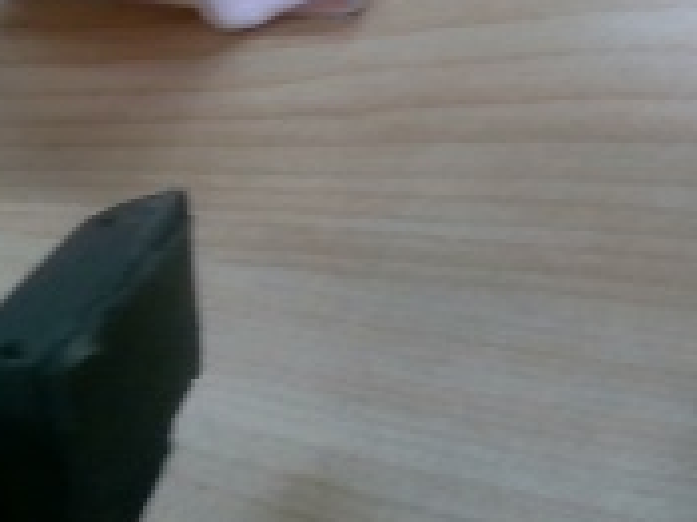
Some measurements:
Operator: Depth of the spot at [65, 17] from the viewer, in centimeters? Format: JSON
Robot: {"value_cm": 18.6}
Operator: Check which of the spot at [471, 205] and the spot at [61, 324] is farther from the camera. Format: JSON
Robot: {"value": "spot at [471, 205]"}
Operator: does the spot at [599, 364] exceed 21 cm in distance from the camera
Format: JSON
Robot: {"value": false}
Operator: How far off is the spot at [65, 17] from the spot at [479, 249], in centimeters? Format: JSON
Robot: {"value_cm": 10.8}
